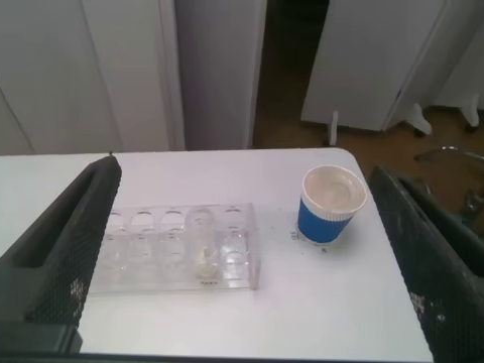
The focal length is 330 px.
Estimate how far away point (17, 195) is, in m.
0.494
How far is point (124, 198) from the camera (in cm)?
49.2
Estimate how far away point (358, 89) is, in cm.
146.1
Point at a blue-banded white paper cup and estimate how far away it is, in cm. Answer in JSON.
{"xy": [335, 195], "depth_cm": 39.1}
